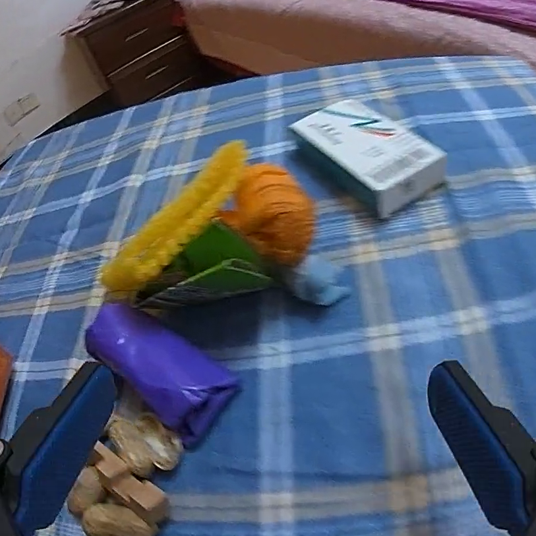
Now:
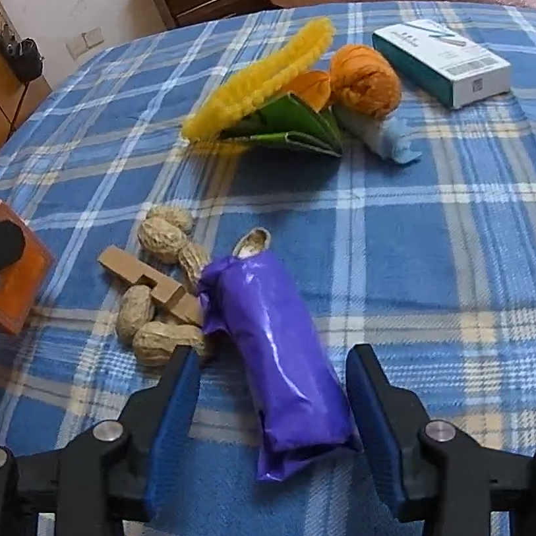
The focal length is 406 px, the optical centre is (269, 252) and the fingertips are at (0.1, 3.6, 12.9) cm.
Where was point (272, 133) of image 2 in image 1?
[190, 286]
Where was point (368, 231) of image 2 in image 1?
[293, 394]
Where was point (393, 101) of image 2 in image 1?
[306, 241]
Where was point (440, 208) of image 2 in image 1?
[368, 358]
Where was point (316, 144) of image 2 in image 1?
[234, 293]
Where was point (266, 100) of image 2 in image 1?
[182, 247]
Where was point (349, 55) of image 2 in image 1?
[257, 183]
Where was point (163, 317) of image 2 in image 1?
[108, 500]
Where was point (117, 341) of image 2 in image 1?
[69, 514]
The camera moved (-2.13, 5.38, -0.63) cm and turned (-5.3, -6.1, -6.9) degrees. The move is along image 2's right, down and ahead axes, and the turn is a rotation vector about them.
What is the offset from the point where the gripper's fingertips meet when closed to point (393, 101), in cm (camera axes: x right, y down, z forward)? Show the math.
Match in image 1: (306, 241)
Lens distortion: too large to triangulate
Depth by eye ≈ 17.5 cm
Right of the camera ≈ 5.9 cm
Down from the camera ≈ -7.1 cm
From the fingertips = (right, down, depth) - fingertips = (5.9, -7.1, 17.5) - (0.1, 3.6, 12.9) = (5.8, -10.7, 4.6) cm
If I closed now, would that point be between the fingertips? no
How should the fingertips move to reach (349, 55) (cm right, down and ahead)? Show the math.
Match in image 1: (257, 183)
Lens distortion: too large to triangulate
Depth by eye ≈ 18.5 cm
Right of the camera ≈ 4.0 cm
Down from the camera ≈ -10.0 cm
From the fingertips = (right, down, depth) - fingertips = (4.0, -10.0, 18.5) - (0.1, 3.6, 12.9) = (3.9, -13.6, 5.6) cm
If I closed now, would that point be between the fingertips? no
